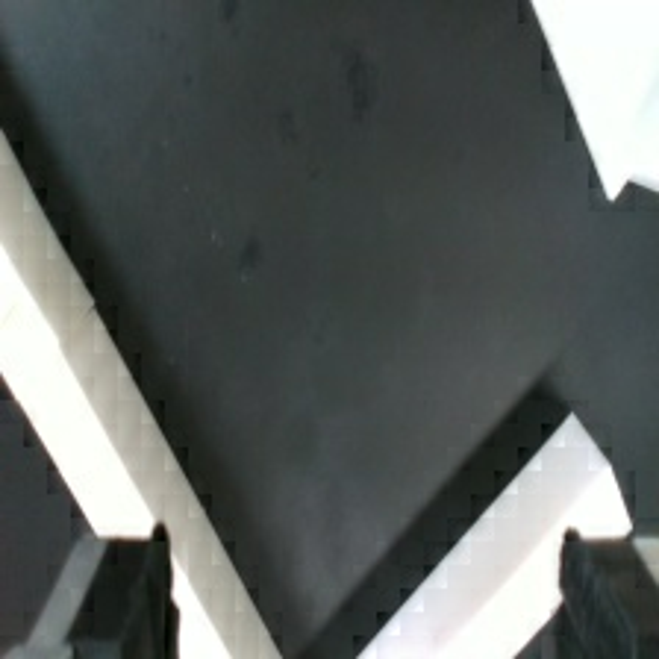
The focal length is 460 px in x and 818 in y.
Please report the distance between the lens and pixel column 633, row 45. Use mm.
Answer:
About 188 millimetres.
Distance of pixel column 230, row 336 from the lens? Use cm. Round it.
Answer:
About 20 centimetres.
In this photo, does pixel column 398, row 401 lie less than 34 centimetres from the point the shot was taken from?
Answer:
Yes.
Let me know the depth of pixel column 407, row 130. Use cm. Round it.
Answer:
About 19 centimetres.
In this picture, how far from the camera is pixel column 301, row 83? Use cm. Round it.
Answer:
About 19 centimetres.
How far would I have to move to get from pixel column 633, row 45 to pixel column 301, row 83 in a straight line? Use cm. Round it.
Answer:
About 13 centimetres.
